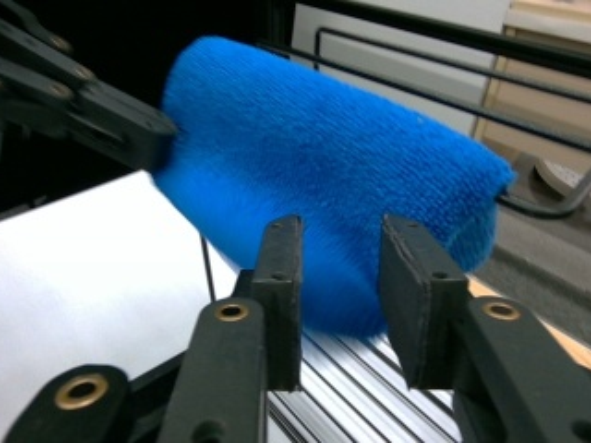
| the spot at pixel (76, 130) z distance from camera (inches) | 6.8 |
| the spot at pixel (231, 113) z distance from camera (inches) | 6.4 |
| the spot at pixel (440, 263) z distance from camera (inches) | 3.0 |
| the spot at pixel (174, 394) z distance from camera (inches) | 2.0 |
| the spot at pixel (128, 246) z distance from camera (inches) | 19.0 |
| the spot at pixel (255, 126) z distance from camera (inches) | 6.2 |
